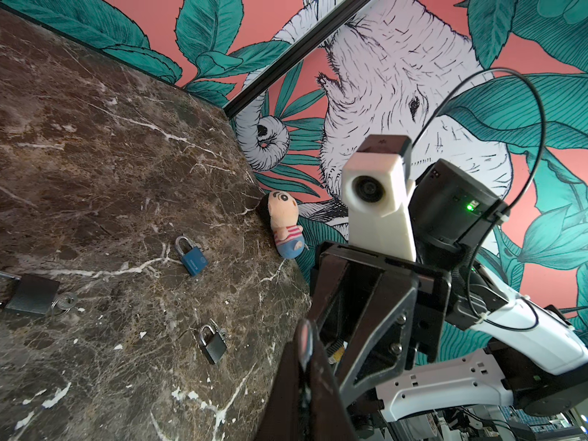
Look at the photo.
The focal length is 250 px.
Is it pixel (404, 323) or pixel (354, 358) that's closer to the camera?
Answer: Pixel (354, 358) is in front.
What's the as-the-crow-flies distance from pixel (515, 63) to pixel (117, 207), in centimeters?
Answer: roughly 85.5 cm
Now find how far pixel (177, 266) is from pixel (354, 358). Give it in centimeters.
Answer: Roughly 34.1 cm.
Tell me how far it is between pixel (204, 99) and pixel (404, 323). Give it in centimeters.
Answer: Roughly 79.3 cm.
